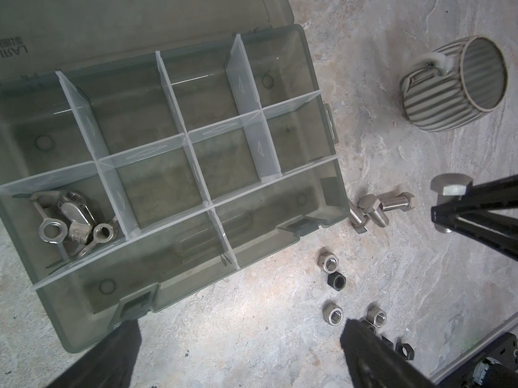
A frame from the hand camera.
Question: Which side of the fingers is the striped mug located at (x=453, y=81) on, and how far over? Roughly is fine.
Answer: 25 centimeters to the right.

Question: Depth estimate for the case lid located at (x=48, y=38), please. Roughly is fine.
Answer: 20 centimeters.

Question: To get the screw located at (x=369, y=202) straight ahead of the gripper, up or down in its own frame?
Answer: Down.

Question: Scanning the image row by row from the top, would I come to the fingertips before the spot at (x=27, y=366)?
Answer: Yes.

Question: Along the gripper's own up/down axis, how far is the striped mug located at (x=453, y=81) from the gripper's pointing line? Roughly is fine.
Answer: 9 centimeters up.

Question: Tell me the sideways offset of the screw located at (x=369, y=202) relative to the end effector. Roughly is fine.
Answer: 18 centimeters to the right.

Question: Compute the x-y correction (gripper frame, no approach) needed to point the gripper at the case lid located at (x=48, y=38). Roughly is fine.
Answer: 17 centimeters to the left, 13 centimeters up.

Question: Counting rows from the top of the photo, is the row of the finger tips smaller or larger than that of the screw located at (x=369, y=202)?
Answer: Larger.

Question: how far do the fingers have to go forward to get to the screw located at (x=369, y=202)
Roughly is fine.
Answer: 21 centimeters.

